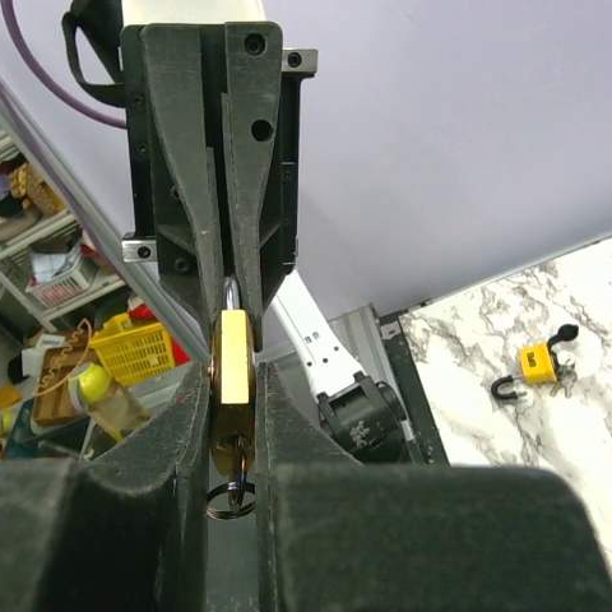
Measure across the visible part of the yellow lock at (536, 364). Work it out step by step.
Physical size ≈ 4.6 cm
Edges: (533, 345), (540, 383)
Size in the image = √((540 - 533)² + (383 - 345)²) = 39 px
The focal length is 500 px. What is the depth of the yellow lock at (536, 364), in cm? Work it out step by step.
Distance = focal length · physical size / size in the image = 500 · 4.6 / 39 = 59.0 cm
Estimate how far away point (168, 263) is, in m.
0.212
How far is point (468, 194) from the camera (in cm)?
73.1
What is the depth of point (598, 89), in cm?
64.3
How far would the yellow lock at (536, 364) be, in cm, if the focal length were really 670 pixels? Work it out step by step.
Distance = focal length · physical size / size in the image = 670 · 4.6 / 39 = 79.0 cm
